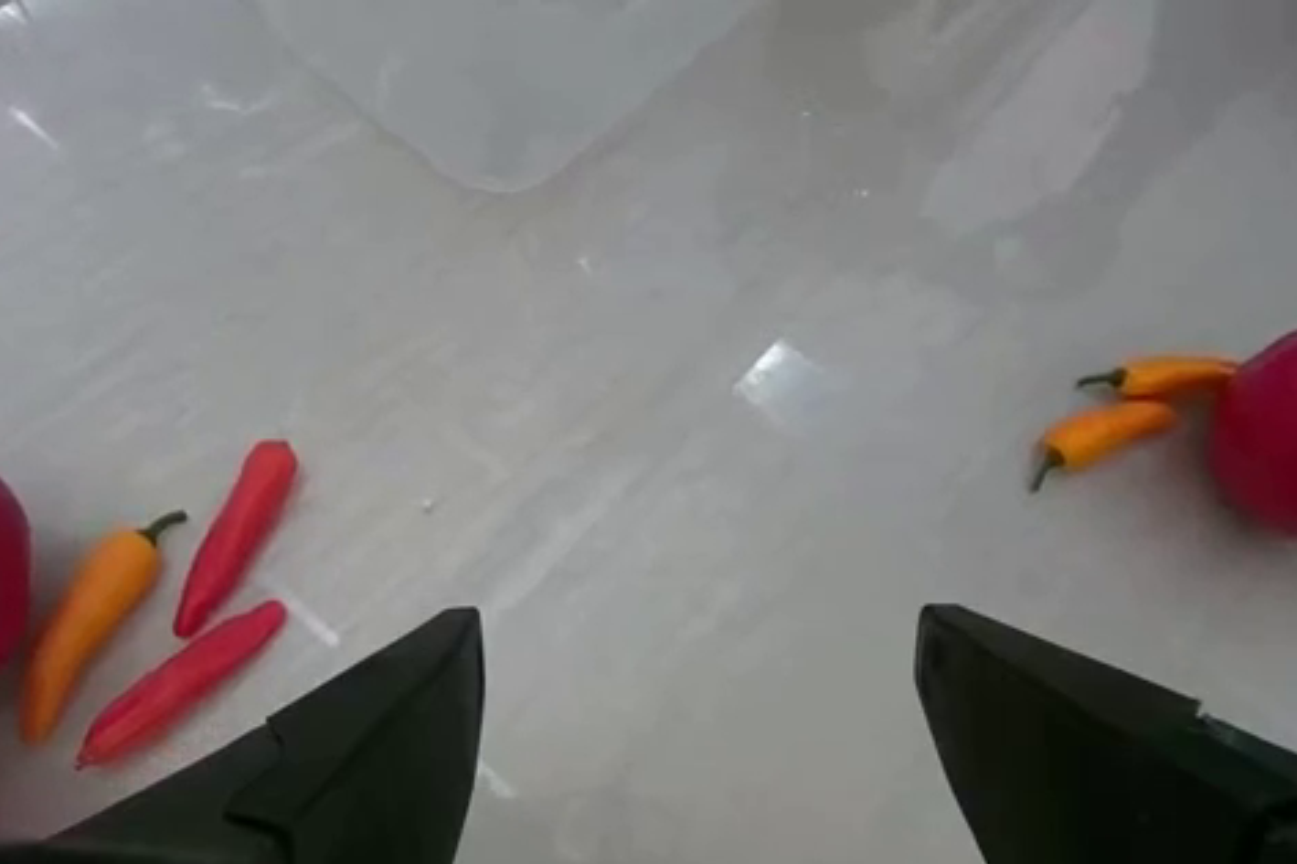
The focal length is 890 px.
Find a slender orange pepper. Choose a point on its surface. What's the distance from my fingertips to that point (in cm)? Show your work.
Where the fingertips would meet: at (695, 659), depth ≈ 11.0 cm
Slender orange pepper: at (122, 566), depth ≈ 22.6 cm
Forward = object depth - fingertip depth = 22.6 - 11.0 = 11.6 cm
Right of the fingertips ≈ -13.6 cm
Down from the fingertips ≈ -0.3 cm
Distance = √(forward² + right² + down²) = √(11.6² + (-13.6)² + (-0.3)²) = 17.9 cm
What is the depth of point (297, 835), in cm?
6.0
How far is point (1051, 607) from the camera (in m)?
0.266
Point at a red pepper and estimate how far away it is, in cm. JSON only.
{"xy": [163, 695], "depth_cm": 21.7}
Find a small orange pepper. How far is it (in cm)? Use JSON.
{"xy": [1158, 374], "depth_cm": 28.6}
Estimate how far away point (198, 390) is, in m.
0.256
